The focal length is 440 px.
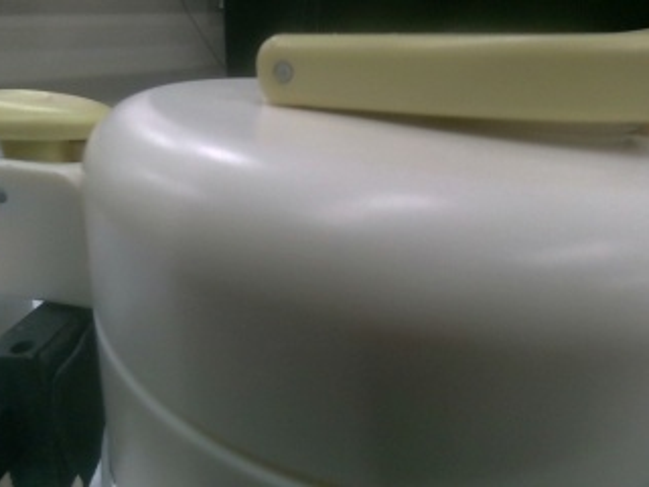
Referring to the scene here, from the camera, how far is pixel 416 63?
61 mm

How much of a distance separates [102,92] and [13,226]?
142.8 centimetres

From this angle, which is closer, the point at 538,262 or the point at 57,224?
the point at 538,262

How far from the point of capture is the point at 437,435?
4.9 centimetres

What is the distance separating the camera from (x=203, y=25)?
1401 millimetres

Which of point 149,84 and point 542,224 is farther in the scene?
point 149,84

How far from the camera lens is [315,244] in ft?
0.146

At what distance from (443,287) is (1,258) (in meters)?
0.075

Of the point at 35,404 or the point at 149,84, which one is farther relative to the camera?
the point at 149,84

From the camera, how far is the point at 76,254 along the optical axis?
2.74 inches

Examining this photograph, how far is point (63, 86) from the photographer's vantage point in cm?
120.0

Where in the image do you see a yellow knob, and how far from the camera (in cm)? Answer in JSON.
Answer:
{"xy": [27, 114], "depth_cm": 6.8}

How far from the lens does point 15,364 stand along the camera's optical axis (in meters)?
0.059

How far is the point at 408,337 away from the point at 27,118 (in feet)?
0.222

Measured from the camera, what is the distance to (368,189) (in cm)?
4.7

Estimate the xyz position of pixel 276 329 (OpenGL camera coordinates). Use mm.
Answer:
(-5, -9, -47)

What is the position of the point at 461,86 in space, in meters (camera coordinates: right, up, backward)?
(0.019, 0.021, -0.061)

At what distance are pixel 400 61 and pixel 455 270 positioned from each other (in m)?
0.034
